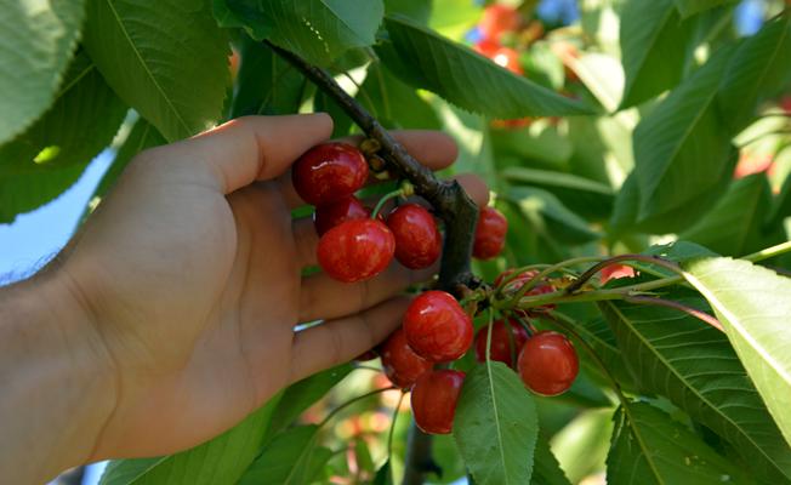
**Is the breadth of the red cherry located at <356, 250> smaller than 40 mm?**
Yes

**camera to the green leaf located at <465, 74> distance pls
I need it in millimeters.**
458

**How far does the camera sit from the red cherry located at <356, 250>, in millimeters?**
425

